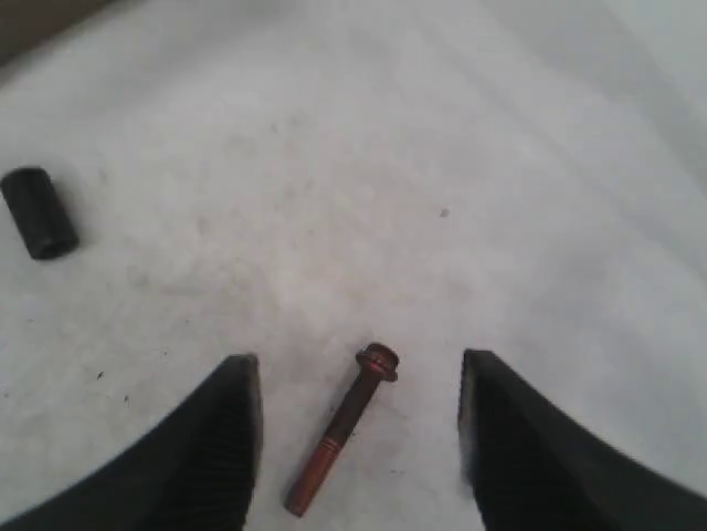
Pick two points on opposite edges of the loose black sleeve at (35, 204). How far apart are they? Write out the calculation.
Actual span ~ 3.5 cm
Endpoints: (19, 169), (59, 257)
Span in pixels = sqrt((59 - 19)**2 + (257 - 169)**2) = 97 px
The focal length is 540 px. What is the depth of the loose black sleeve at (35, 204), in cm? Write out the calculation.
Depth = focal length * actual span / span in pixels = 540 * 3.5 / 97 = 19.5 cm
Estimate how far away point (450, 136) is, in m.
0.28
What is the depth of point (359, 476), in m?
0.20
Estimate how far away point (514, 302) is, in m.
0.25
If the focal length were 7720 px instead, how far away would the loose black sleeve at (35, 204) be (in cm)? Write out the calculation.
Depth = focal length * actual span / span in pixels = 7720 * 3.5 / 97 = 278.6 cm
